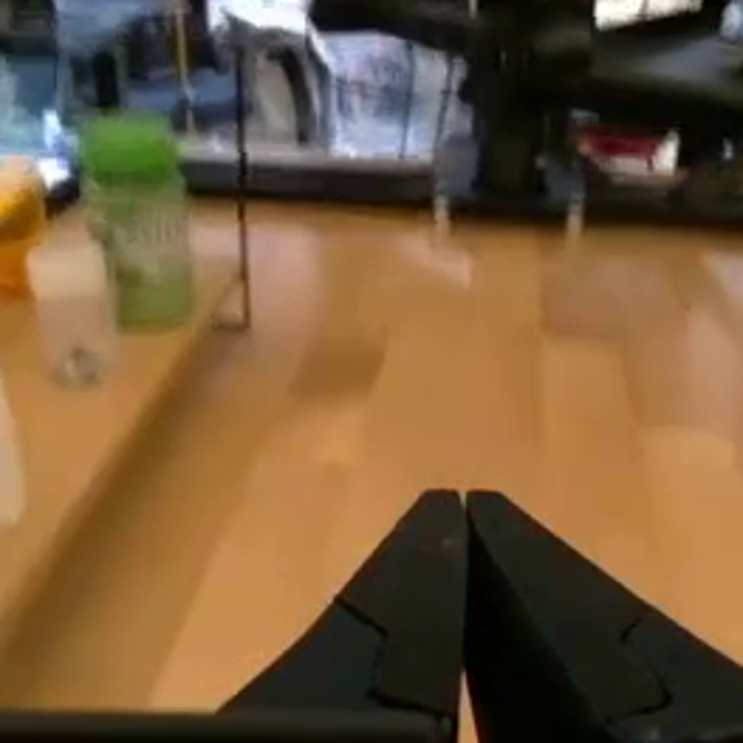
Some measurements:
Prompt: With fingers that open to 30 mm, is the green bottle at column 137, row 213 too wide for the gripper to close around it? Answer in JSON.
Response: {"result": true}

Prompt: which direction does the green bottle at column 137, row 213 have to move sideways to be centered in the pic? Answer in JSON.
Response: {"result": "right"}

